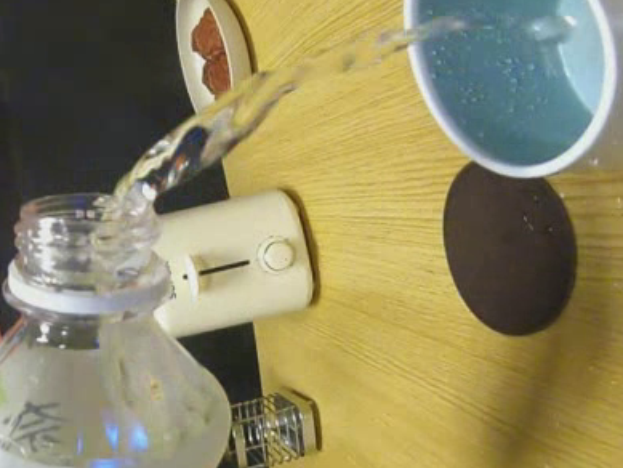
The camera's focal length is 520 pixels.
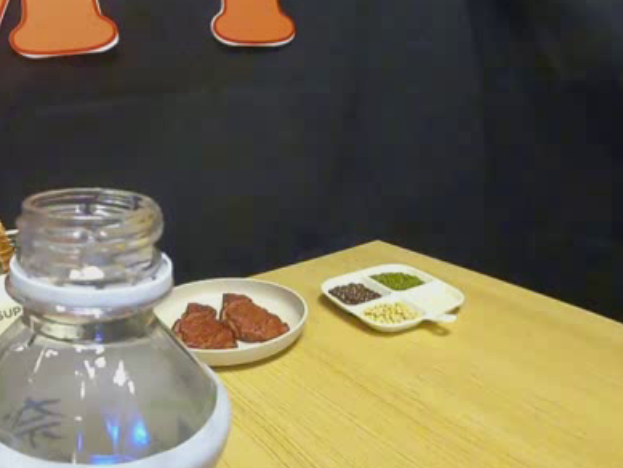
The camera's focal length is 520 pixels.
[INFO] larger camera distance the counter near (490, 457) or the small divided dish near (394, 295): small divided dish
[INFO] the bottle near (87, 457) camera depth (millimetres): 79
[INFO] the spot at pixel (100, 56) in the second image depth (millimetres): 622
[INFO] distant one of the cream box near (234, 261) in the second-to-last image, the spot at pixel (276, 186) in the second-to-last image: spot at pixel (276, 186) in the second-to-last image
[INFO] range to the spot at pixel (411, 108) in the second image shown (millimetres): 1033
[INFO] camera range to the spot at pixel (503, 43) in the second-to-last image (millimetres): 168
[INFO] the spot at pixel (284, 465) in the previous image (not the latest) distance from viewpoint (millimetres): 662
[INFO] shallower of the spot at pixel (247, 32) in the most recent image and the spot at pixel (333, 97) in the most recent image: spot at pixel (247, 32) in the most recent image
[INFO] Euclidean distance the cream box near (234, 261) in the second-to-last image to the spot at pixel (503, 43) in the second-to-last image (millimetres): 337
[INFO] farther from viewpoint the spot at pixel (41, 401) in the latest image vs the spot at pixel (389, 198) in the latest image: spot at pixel (389, 198) in the latest image
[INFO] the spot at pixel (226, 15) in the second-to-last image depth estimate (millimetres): 499
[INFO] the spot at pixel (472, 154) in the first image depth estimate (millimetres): 148
